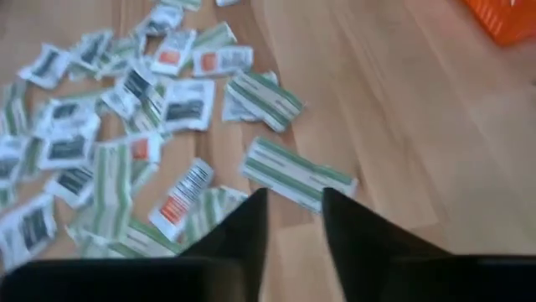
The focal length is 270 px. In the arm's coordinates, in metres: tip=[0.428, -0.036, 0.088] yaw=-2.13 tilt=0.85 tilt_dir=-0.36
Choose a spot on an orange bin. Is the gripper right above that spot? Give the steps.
Orange bin: at (507, 16)
Where the gripper would land: (317, 237)
Gap right in the picture: about 0.159 m
Gap up in the picture: about 0.155 m
Picture right, in the arm's axes = (cos(yaw), sin(yaw)) = (cos(-2.13), sin(-2.13)) = (-0.531, -0.848)
Picture up, in the arm's axes = (-sin(yaw), cos(yaw)) = (0.848, -0.531)
Move = gap right * picture right + gap up * picture up = 0.159 * (-0.531, -0.848) + 0.155 * (0.848, -0.531) = (0.047, -0.217) m
Target = tip + move = (0.428, -0.036) + (0.047, -0.217) = (0.475, -0.253) m
Distance to move = sqrt(0.047^2 + (-0.217)^2) = 0.222 m
Lined up (within 0.02 m)? 0.222 >= 0.02, so no
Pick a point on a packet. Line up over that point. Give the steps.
Packet: at (168, 214)
Where the gripper would land: (317, 237)
Gap right in the picture: about -0.118 m
Gap up in the picture: about 0.021 m
Picture right, in the arm's axes = (cos(yaw), sin(yaw)) = (cos(-2.13), sin(-2.13)) = (-0.531, -0.848)
Picture up, in the arm's axes = (-sin(yaw), cos(yaw)) = (0.848, -0.531)
Move = gap right * picture right + gap up * picture up = -0.118 * (-0.531, -0.848) + 0.021 * (0.848, -0.531) = (0.080, 0.089) m
Target = tip + move = (0.428, -0.036) + (0.080, 0.089) = (0.508, 0.053) m
Distance to move = sqrt(0.080^2 + 0.089^2) = 0.120 m
Lined up before moving (within 0.02 m)? 0.120 >= 0.02, so no
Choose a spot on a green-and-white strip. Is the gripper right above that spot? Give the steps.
Green-and-white strip: at (298, 179)
Where the gripper would land: (317, 237)
Gap right in the picture: about -0.012 m
Gap up in the picture: about 0.043 m
Picture right, in the arm's axes = (cos(yaw), sin(yaw)) = (cos(-2.13), sin(-2.13)) = (-0.531, -0.848)
Picture up, in the arm's axes = (-sin(yaw), cos(yaw)) = (0.848, -0.531)
Move = gap right * picture right + gap up * picture up = -0.012 * (-0.531, -0.848) + 0.043 * (0.848, -0.531) = (0.043, -0.013) m
Target = tip + move = (0.428, -0.036) + (0.043, -0.013) = (0.471, -0.049) m
Distance to move = sqrt(0.043^2 + (-0.013)^2) = 0.045 m
Lined up (within 0.02 m)? 0.045 >= 0.02, so no
